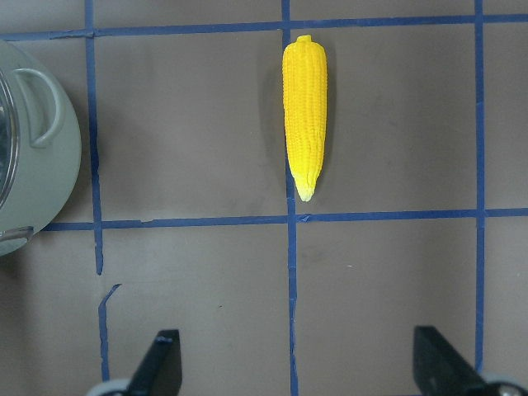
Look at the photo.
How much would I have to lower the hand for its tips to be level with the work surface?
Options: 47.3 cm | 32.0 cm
32.0 cm
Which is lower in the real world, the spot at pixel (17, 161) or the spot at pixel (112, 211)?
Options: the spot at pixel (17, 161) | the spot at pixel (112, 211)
the spot at pixel (112, 211)
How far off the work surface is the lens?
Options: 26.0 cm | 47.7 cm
47.7 cm
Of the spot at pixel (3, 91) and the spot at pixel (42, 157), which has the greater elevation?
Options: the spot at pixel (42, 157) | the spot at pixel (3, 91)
the spot at pixel (3, 91)
